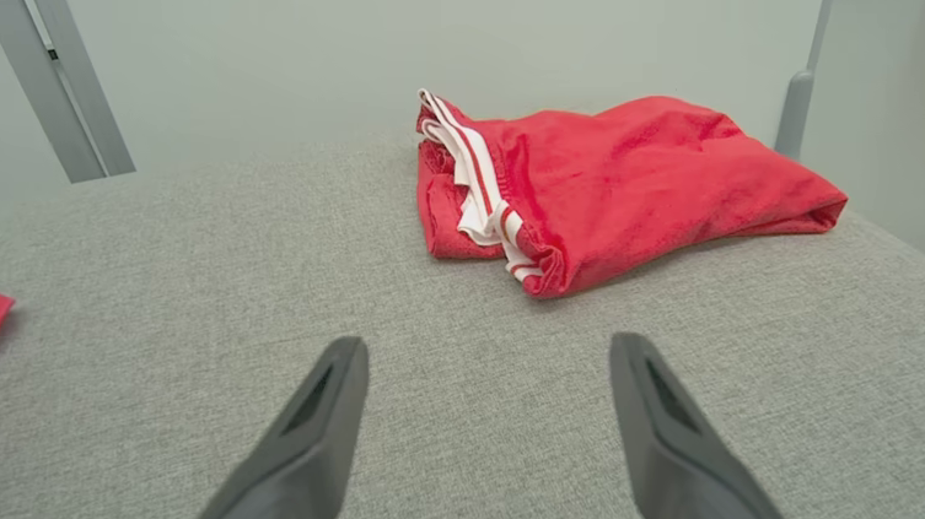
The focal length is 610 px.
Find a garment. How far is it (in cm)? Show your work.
Location: (571, 194)
Edge pixels: (418, 191), (843, 204)
Span in pixels = √((843 - 418)² + (204 - 191)²) = 425 px
Real span ≈ 23.1 cm
Depth = focal length · real span / span in pixels = 610 · 23.1 / 425 = 33.2 cm
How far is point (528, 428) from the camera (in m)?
0.226
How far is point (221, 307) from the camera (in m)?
0.285
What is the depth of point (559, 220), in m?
0.293
